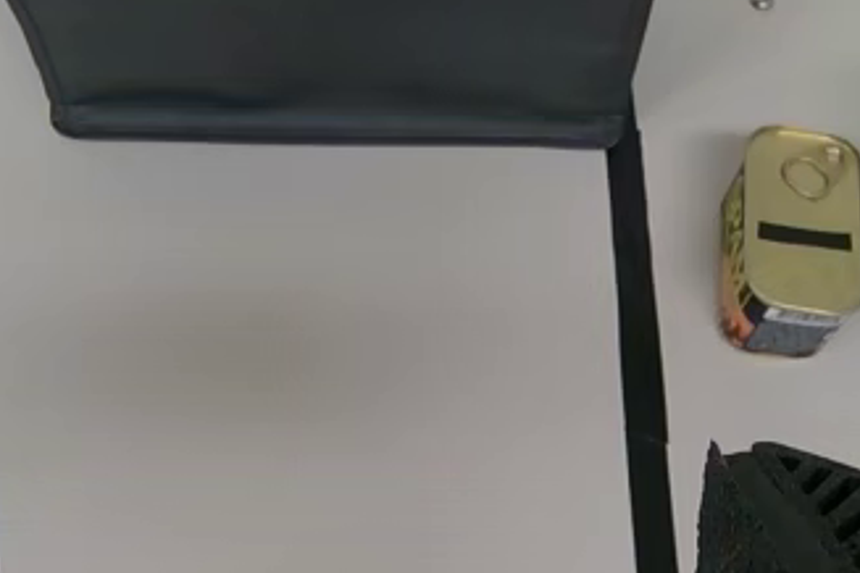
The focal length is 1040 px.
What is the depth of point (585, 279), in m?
0.51
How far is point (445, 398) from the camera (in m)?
0.48
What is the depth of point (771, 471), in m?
0.10
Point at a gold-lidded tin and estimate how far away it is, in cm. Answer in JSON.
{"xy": [795, 211], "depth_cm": 46.8}
